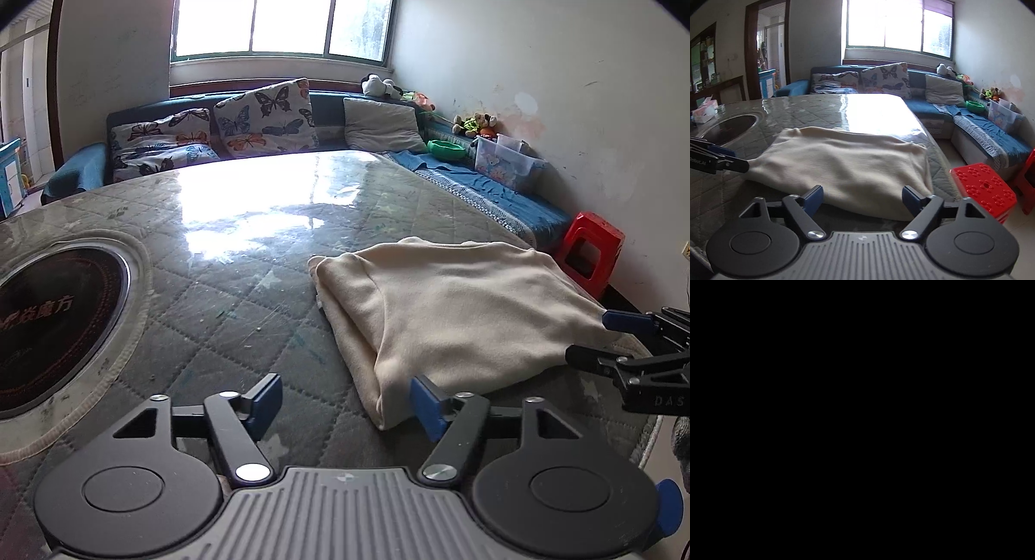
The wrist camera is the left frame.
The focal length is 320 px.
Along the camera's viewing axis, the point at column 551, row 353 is 21 cm out.
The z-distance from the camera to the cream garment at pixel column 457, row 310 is 23 cm.
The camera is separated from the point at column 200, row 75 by 185 cm.
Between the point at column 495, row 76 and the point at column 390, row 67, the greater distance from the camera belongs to the point at column 390, row 67.
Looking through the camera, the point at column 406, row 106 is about 204 cm away.
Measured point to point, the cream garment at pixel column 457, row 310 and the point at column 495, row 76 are 241 cm apart.
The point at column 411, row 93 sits 223 cm from the camera.
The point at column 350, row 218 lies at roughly 38 cm from the camera.
